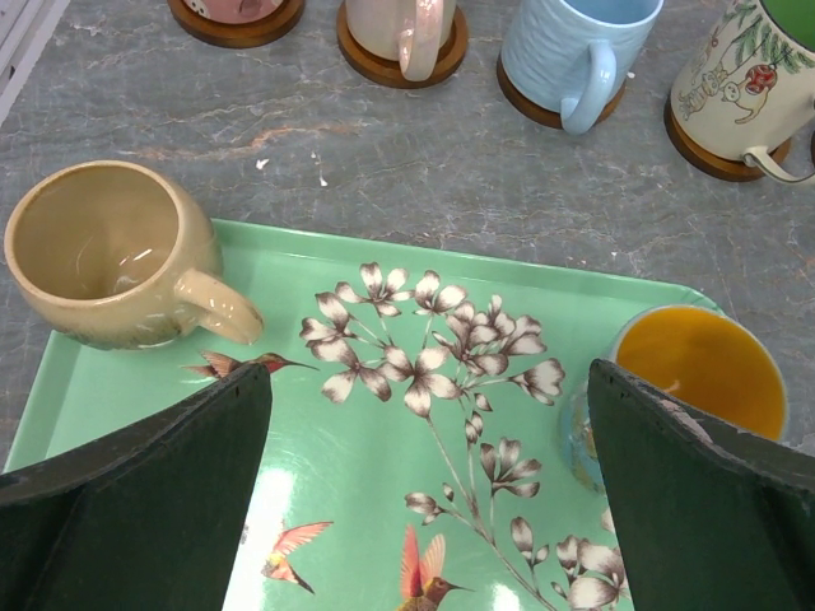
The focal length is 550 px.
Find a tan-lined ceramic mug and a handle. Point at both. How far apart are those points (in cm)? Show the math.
Tan-lined ceramic mug: pixel (112, 247), depth ≈ 33.8 cm
Handle: pixel (232, 318), depth ≈ 29.3 cm
Offset in the image plane ≈ 10.1 cm
Depth offset = 33.8 - 29.3 = 4.5 cm
Distance = √(offset in the image plane² + depth offset²) = √(10.1² + 4.5²) = 11.1 cm
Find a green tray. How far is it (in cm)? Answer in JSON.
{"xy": [359, 471], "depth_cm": 33.8}
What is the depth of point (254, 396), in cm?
13.4
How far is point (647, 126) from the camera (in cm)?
46.5
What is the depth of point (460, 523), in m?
0.336
